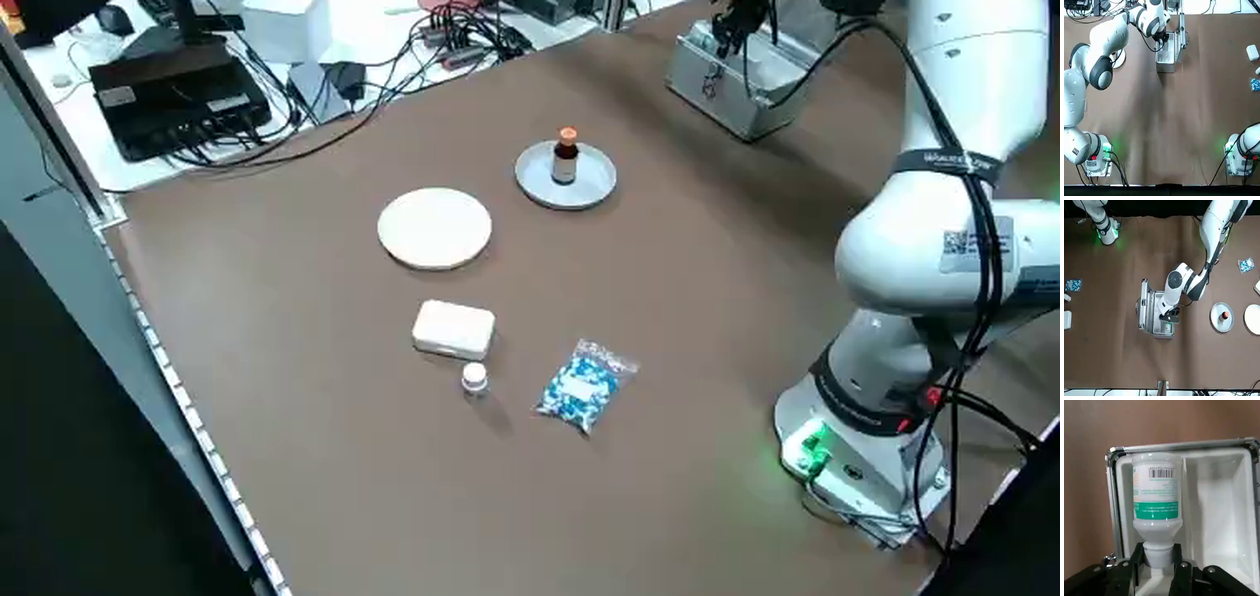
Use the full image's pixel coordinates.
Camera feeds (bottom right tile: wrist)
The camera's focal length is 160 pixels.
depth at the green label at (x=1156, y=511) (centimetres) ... 13
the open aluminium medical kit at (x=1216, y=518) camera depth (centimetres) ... 20
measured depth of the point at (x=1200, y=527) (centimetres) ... 20
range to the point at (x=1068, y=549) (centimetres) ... 28
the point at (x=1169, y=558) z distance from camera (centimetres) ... 13
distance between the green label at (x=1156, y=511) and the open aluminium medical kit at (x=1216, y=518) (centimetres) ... 10
